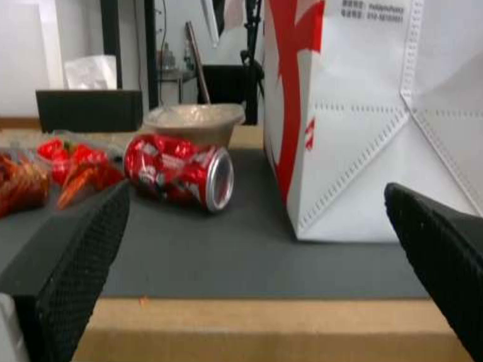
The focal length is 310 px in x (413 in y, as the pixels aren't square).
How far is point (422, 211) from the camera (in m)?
0.10
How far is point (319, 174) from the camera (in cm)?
27.1
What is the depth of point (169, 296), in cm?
22.8
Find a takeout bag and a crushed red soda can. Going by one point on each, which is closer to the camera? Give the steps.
Takeout bag: pixel (398, 48), depth ~ 25.1 cm
Crushed red soda can: pixel (177, 170), depth ~ 34.7 cm
Depths: 25.1 < 34.7
Closer to the camera: takeout bag
